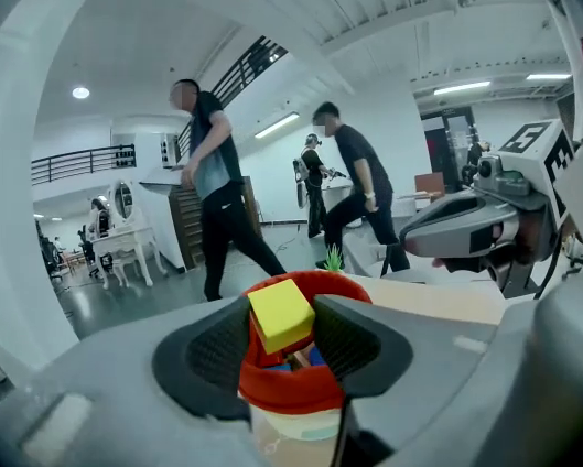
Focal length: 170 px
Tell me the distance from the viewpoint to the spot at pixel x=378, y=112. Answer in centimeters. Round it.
223

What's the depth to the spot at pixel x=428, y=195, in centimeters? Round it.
196

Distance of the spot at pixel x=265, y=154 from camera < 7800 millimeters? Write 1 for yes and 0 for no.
1

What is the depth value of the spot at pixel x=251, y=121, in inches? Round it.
120

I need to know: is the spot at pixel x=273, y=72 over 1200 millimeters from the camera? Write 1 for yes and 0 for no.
1

